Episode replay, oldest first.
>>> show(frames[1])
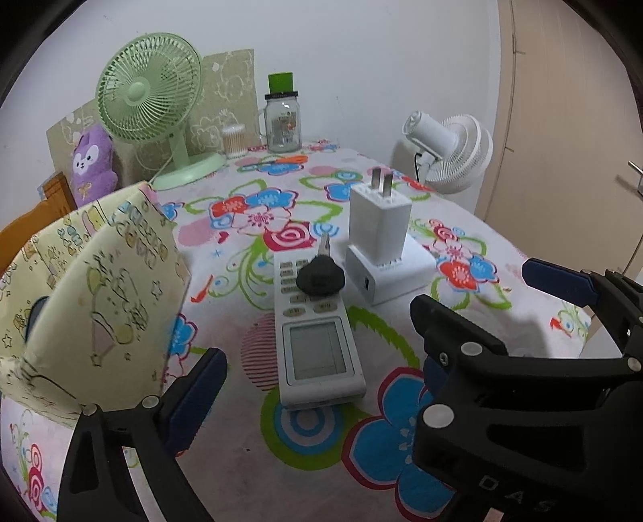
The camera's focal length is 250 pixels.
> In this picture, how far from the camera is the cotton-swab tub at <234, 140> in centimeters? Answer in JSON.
{"estimate_cm": 46.6}
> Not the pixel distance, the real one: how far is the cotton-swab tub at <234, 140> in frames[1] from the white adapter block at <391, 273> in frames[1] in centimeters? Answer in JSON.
{"estimate_cm": 50.0}
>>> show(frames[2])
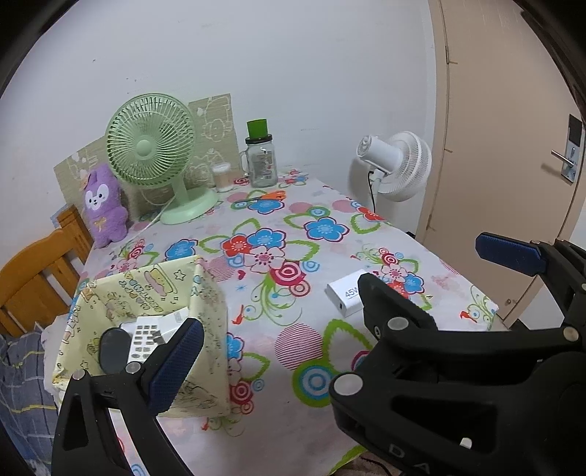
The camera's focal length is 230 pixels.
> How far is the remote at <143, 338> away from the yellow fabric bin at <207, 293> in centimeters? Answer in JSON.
{"estimate_cm": 12.3}
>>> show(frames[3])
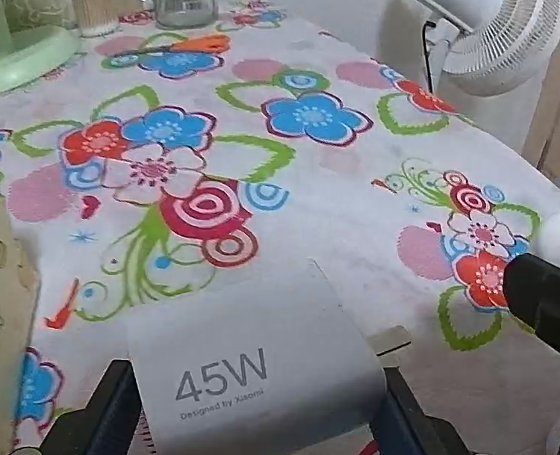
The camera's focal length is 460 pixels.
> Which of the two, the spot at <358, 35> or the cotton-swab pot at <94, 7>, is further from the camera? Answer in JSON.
{"estimate": "spot at <358, 35>"}
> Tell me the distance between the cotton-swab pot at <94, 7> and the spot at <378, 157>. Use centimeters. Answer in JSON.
{"estimate_cm": 41.4}
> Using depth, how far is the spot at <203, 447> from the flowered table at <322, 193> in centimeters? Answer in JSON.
{"estimate_cm": 20.1}
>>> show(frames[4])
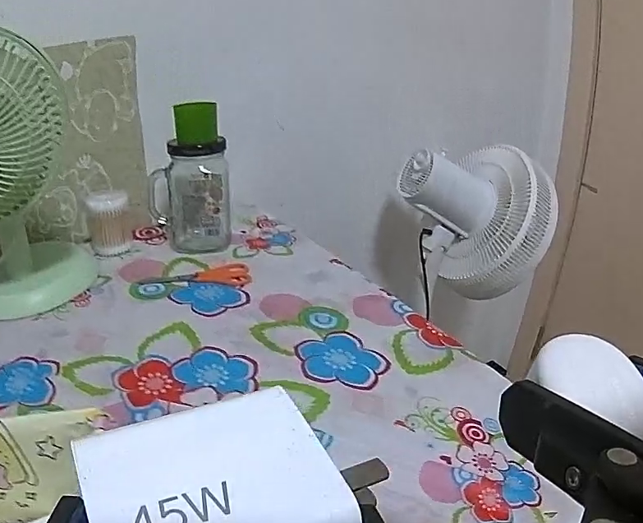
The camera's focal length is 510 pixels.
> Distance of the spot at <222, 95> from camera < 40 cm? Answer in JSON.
{"estimate": false}
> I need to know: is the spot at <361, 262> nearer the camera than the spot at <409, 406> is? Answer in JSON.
{"estimate": false}
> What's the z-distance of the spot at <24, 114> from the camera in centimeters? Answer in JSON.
{"estimate_cm": 37.5}
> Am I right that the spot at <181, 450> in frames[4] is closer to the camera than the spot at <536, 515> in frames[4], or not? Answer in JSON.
{"estimate": true}
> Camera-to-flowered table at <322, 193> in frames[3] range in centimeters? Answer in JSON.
{"estimate_cm": 27.4}
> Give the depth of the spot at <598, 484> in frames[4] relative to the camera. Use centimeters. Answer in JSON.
{"estimate_cm": 8.1}
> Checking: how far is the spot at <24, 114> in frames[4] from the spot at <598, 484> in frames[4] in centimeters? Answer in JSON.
{"estimate_cm": 45.9}
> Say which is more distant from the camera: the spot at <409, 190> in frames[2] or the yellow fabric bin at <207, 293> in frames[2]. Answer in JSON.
{"estimate": "spot at <409, 190> in frames[2]"}
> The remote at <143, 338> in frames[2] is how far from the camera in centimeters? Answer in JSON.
{"estimate_cm": 22.6}
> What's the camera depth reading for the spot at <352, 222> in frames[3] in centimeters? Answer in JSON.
{"estimate_cm": 25.6}
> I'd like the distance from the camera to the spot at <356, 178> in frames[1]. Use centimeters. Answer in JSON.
{"estimate_cm": 35.2}
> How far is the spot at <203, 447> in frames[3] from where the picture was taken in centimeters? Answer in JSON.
{"estimate_cm": 8.9}
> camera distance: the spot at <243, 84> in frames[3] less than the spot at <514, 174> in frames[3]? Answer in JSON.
{"estimate": false}
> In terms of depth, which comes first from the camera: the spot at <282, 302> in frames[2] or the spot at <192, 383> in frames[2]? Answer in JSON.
{"estimate": "spot at <192, 383> in frames[2]"}
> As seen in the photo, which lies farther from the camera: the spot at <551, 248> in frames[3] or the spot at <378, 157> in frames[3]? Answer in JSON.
{"estimate": "spot at <378, 157> in frames[3]"}
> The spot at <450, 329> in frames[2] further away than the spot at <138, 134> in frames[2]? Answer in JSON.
{"estimate": false}
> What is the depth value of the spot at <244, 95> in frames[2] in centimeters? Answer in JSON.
{"estimate_cm": 53.0}
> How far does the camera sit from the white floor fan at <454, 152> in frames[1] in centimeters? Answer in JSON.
{"estimate_cm": 57.4}
